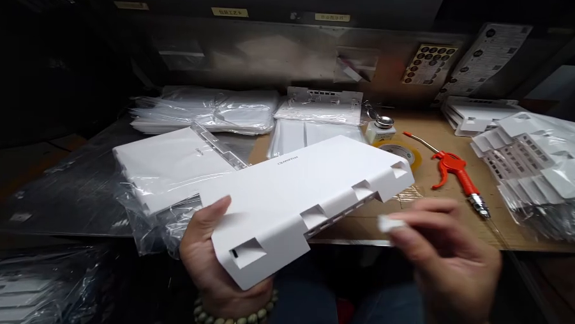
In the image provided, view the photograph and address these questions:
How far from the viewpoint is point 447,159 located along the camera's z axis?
1.293 feet

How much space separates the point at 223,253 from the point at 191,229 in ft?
0.130

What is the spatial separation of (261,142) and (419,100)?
513mm

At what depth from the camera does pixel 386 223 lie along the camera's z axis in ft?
0.477

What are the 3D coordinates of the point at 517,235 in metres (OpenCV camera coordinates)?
(0.401, 0.175, 0.293)

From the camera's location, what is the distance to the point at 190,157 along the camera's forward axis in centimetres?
43.0

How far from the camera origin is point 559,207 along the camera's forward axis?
230mm

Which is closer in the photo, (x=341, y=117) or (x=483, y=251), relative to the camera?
(x=483, y=251)

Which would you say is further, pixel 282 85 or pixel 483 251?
pixel 282 85

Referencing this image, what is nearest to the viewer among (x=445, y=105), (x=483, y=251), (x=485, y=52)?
(x=483, y=251)

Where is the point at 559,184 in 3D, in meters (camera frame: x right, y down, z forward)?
(0.407, 0.051, 0.226)

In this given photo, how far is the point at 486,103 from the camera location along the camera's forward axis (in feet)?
1.562

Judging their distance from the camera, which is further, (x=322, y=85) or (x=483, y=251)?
(x=322, y=85)

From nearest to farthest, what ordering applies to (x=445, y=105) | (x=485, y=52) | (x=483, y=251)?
1. (x=483, y=251)
2. (x=485, y=52)
3. (x=445, y=105)

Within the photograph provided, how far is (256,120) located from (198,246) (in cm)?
38.7

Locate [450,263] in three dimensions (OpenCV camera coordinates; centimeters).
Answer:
(12.5, 10.4, 14.3)

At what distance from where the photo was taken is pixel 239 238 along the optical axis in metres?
0.189

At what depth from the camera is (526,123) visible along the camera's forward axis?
0.936 feet

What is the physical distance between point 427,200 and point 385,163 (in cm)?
8.4

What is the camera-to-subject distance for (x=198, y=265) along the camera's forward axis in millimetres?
188

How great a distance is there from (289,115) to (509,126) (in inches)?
19.50

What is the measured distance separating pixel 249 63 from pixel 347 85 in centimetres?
36.9

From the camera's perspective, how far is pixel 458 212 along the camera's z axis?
15.0 cm
